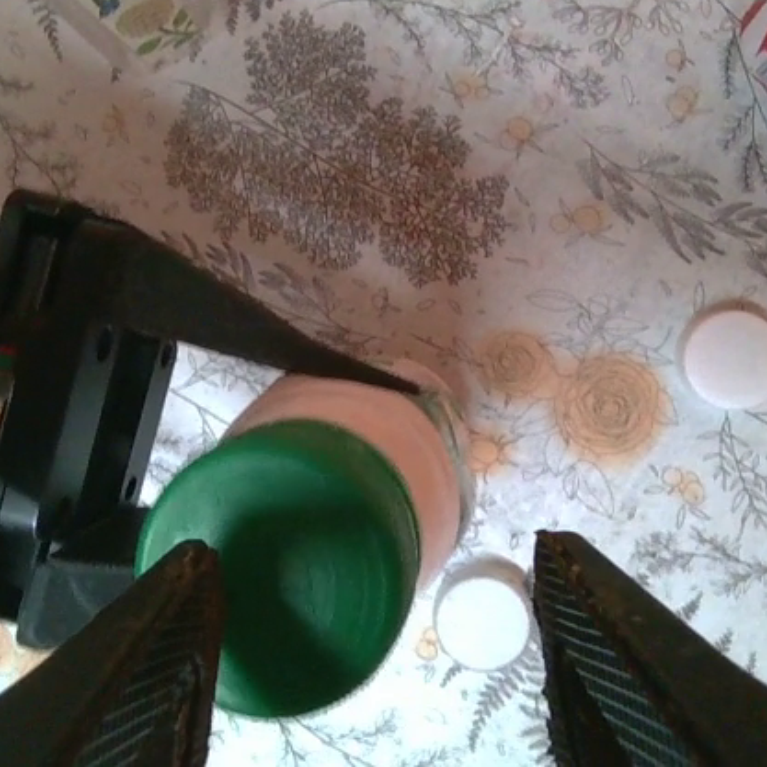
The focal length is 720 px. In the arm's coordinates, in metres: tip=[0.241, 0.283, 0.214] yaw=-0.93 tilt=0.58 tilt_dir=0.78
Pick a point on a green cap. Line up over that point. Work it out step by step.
Green cap: at (304, 510)
Where the gripper would land: (382, 569)
Error right in the picture ≈ -0.011 m
Error up in the picture ≈ 0.009 m
Picture right, in the arm's axes = (cos(yaw), sin(yaw)) = (cos(-0.93), sin(-0.93)) = (0.598, -0.802)
Picture up, in the arm's axes = (-sin(yaw), cos(yaw)) = (0.802, 0.598)
Move = error right × picture right + error up × picture up = -0.011 × (0.598, -0.802) + 0.009 × (0.802, 0.598) = (0.001, 0.014) m
New position = tip + move = (0.241, 0.283) + (0.001, 0.014) = (0.242, 0.297) m
Length of the move = √(0.001² + 0.014²) = 0.014 m
Lined up before the move (within 0.02 m)? 0.014 < 0.02, so yes
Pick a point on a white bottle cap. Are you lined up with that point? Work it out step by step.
White bottle cap: at (734, 352)
Where the gripper would land: (382, 569)
Error right in the picture ≈ 0.121 m
Error up in the picture ≈ 0.041 m
Picture right, in the arm's axes = (cos(yaw), sin(yaw)) = (cos(-0.93), sin(-0.93)) = (0.598, -0.802)
Picture up, in the arm's axes = (-sin(yaw), cos(yaw)) = (0.802, 0.598)
Move = error right × picture right + error up × picture up = 0.121 × (0.598, -0.802) + 0.041 × (0.802, 0.598) = (0.105, -0.073) m
New position = tip + move = (0.241, 0.283) + (0.105, -0.073) = (0.346, 0.210) m
Length of the move = √(0.105² + (-0.073)²) = 0.128 m
Lined up (within 0.02 m)? 0.128 ≥ 0.02, so no
